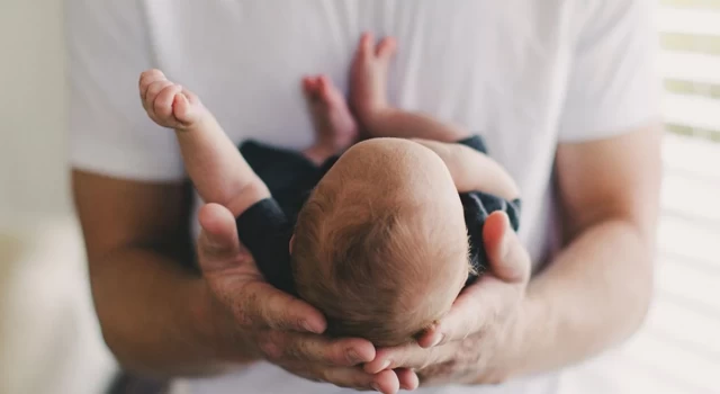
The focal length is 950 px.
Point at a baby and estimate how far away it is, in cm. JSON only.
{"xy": [352, 199], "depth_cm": 54.1}
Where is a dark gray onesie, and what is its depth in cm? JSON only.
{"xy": [297, 189], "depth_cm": 67.4}
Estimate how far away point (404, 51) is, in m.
0.69
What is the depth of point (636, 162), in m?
0.72
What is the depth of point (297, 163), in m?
0.68
